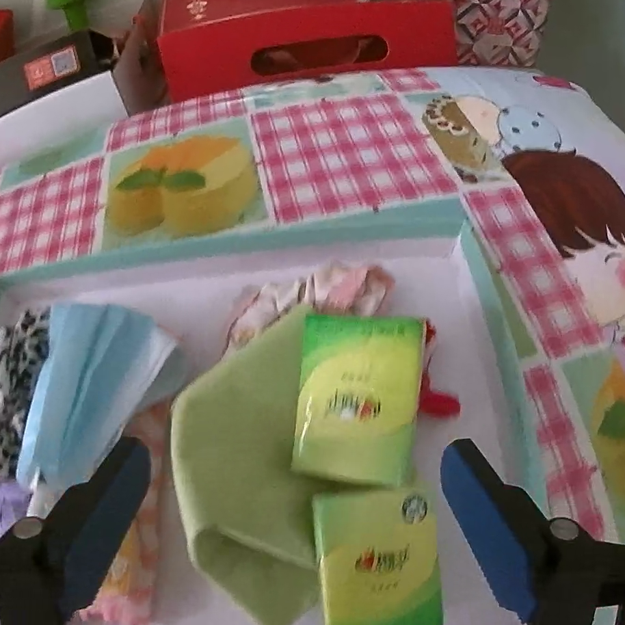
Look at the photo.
Need depth of the green tissue pack at (361, 364) from the camera. (in cm) Digits only.
15.3
The green tissue pack at (361, 364) width? (in cm) Digits only.
4.5
Distance of the green cloth at (247, 515) from the lens? (in cm) Digits only.
13.9
